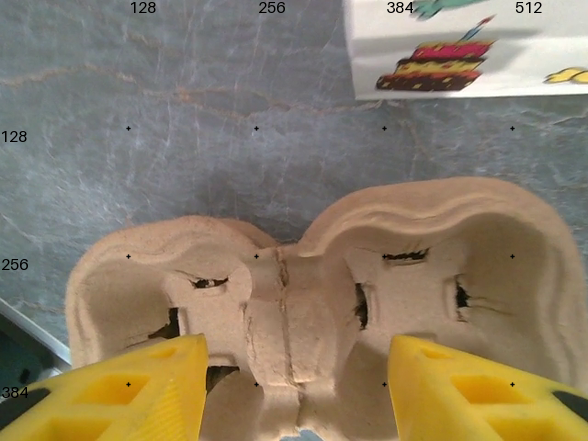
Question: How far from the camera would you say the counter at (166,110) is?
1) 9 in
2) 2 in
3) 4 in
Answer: 1

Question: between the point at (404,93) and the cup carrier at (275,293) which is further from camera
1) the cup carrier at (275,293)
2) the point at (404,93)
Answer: 2

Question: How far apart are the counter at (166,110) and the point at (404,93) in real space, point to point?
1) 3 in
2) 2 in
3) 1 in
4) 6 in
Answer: 4

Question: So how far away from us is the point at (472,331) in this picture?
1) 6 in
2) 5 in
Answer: 1

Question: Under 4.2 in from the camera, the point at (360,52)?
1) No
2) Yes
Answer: 1

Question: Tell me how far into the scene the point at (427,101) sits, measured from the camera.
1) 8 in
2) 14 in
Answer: 1

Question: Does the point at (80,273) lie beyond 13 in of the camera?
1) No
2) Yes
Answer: 1

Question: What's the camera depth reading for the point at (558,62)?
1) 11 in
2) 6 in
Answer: 2

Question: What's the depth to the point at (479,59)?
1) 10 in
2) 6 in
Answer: 2

